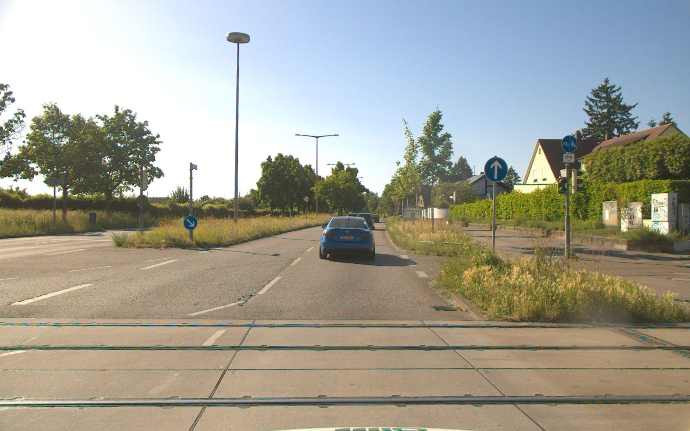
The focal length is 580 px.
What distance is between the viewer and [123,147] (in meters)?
62.7

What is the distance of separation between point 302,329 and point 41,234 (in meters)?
30.6

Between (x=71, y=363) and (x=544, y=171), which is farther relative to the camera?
(x=544, y=171)

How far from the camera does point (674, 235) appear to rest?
21990mm

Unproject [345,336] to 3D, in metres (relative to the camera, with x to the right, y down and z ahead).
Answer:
(-0.07, 1.55, 7.56)

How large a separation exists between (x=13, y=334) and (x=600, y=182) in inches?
1179

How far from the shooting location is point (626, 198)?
1041 inches

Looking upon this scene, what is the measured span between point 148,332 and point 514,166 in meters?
9.76

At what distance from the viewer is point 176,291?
11565 millimetres

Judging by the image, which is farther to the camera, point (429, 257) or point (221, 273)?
point (429, 257)

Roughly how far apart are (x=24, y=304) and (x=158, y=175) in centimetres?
5756

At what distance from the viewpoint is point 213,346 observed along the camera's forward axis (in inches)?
276

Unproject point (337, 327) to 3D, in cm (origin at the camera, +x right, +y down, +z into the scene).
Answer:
(-19, 158, 836)

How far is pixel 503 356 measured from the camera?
6.62 metres

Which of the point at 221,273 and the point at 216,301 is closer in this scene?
the point at 216,301

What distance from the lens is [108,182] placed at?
61.7m

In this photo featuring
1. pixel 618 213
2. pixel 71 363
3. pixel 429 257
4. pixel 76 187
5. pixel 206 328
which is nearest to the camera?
pixel 71 363

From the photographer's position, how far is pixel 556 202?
110 feet

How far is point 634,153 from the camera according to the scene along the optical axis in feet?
92.0

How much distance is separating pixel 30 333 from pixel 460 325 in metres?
5.94

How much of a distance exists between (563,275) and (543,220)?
25.1 meters

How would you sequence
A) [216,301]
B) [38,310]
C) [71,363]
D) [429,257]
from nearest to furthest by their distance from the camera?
[71,363] → [38,310] → [216,301] → [429,257]

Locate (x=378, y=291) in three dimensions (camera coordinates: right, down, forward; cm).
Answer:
(58, 160, 1229)
